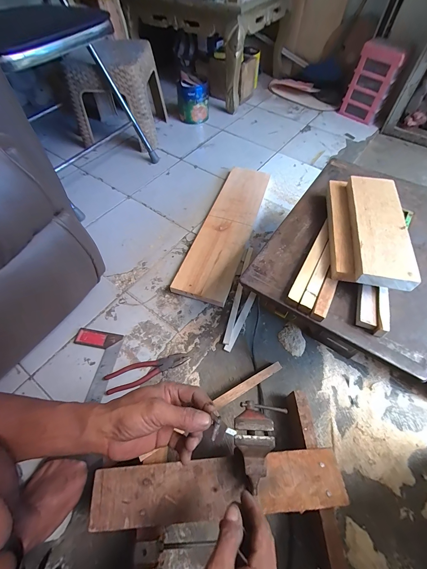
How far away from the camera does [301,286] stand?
1.480 feet

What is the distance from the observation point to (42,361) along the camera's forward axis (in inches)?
24.56

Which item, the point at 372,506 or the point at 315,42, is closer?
the point at 372,506

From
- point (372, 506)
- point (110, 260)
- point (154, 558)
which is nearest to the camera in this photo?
point (154, 558)

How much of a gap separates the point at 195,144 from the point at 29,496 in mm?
1238

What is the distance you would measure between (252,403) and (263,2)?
62.99 inches

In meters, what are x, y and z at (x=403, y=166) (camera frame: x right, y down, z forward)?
(0.826, -0.514, 1.097)

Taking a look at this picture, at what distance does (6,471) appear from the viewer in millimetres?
273

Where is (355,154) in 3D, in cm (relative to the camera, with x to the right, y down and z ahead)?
(62.9, -57.3, 111.7)

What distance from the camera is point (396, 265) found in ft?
1.33

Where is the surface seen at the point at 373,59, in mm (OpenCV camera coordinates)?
(695, -978, 1099)

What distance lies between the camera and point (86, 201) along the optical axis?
2.966 ft

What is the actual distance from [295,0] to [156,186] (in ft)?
4.09

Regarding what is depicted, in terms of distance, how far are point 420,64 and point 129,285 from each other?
1.41 meters

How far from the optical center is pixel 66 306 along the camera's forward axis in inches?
23.24

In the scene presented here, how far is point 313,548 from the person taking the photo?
0.45 metres

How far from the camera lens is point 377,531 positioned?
0.47 meters

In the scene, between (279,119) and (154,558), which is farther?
(279,119)

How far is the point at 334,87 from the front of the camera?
1.29 m

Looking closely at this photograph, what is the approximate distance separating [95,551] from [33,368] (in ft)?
1.29

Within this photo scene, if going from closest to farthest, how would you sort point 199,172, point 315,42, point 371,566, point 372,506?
1. point 371,566
2. point 372,506
3. point 199,172
4. point 315,42

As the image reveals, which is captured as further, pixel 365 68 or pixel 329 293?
pixel 365 68

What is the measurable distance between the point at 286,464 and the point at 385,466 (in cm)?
24.8
